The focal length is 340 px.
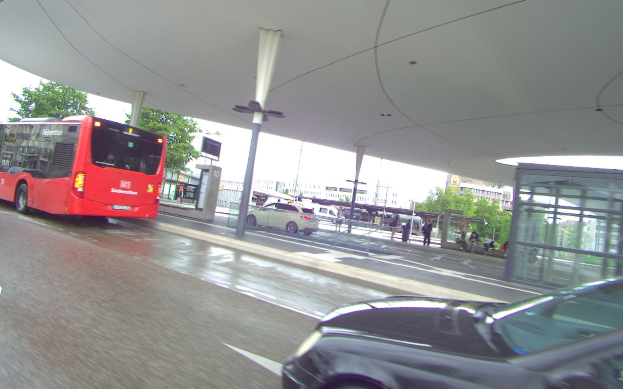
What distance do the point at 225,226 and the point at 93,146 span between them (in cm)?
624

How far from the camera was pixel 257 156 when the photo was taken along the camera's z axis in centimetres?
1185

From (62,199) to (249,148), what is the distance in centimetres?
547

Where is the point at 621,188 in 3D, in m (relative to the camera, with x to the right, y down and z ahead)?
(8.82, -0.16, 9.45)

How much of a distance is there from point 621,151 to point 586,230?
42.2ft

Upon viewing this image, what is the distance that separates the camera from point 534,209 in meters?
10.5

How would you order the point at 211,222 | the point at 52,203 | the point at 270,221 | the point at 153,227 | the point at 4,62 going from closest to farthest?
the point at 52,203 → the point at 153,227 → the point at 211,222 → the point at 270,221 → the point at 4,62

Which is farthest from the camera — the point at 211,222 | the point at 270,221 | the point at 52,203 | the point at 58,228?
the point at 270,221

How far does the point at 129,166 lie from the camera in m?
10.1

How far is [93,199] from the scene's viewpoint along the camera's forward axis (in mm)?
9370

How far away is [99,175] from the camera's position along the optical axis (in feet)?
31.0

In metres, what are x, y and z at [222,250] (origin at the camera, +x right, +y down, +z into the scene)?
(-2.37, 1.43, 8.98)

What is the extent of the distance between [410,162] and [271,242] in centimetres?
2247

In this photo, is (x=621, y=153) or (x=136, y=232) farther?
(x=621, y=153)

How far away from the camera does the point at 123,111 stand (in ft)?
126

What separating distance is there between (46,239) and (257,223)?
37.3 ft

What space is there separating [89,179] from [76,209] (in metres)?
0.83

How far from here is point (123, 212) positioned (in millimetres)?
10062

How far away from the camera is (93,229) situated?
9.65m

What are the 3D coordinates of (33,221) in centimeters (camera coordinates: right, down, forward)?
(-783, 73, 961)

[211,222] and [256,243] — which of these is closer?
[256,243]

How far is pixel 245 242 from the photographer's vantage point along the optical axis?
966 centimetres

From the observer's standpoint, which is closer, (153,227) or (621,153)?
(153,227)
